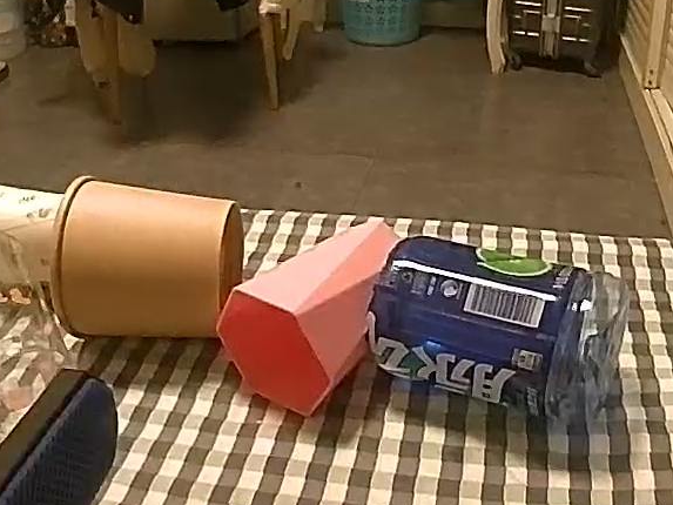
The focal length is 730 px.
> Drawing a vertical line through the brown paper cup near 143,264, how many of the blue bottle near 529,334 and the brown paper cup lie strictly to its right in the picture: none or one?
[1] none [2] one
[2]
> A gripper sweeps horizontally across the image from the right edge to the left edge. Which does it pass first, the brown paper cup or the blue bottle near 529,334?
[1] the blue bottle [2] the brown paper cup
[1]
